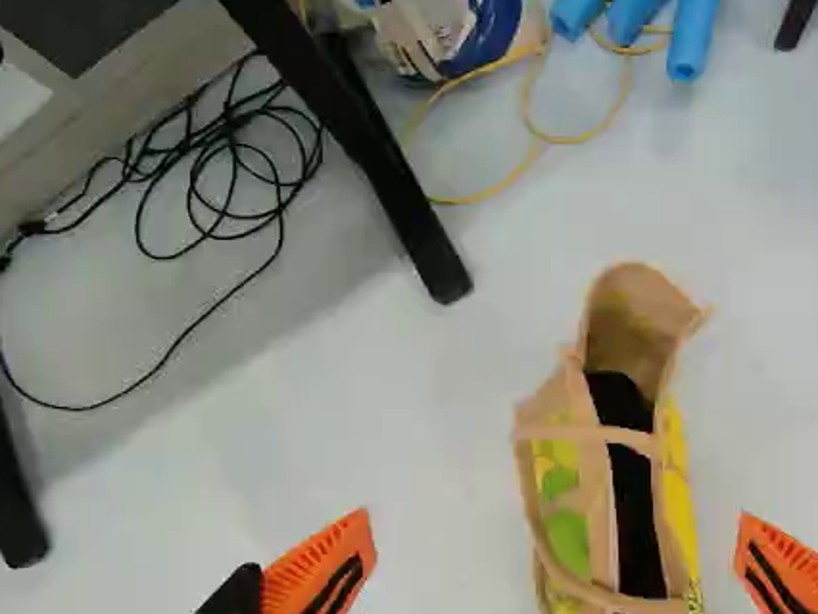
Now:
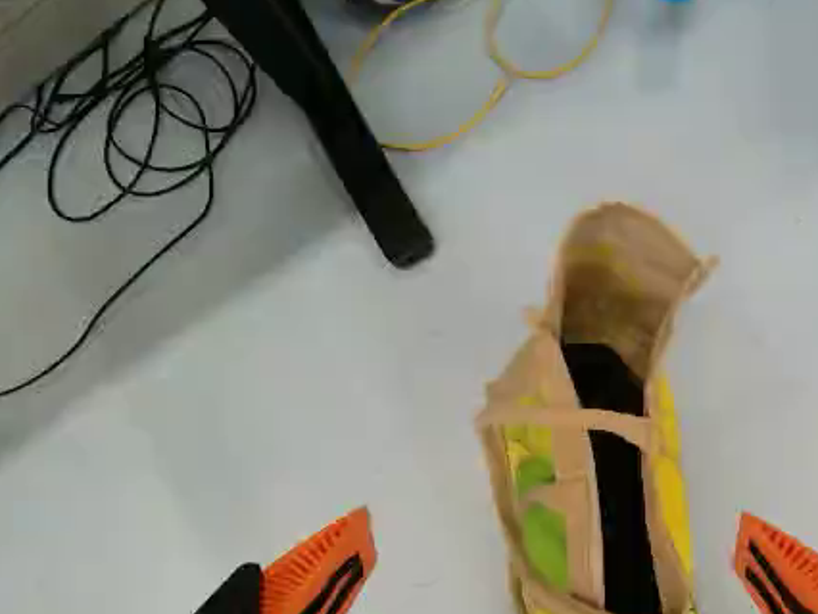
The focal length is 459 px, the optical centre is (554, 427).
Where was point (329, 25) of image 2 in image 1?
[385, 96]
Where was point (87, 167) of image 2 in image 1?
[171, 213]
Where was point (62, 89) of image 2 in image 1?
[150, 144]
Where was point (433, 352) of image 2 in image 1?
[469, 377]
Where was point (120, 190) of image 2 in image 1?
[200, 234]
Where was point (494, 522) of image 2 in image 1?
[520, 530]
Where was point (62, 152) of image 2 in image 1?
[149, 199]
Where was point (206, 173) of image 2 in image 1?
[277, 221]
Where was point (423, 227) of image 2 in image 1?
[464, 270]
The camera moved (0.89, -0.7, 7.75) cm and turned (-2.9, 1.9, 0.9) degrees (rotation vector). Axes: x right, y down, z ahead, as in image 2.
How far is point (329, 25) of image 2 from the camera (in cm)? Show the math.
Match in image 1: (385, 96)
Lens distortion: too large to triangulate
Depth: about 67.4 cm
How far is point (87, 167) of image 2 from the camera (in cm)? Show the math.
Match in image 1: (171, 213)
Lens distortion: too large to triangulate
Depth: about 70.6 cm
